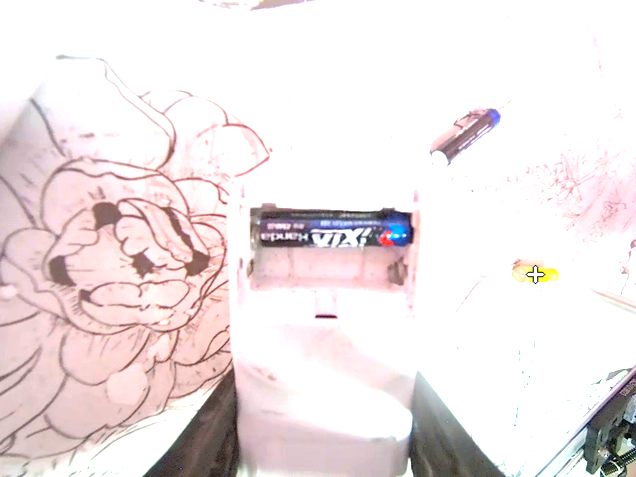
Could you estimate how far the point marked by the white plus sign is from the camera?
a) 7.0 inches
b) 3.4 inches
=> a
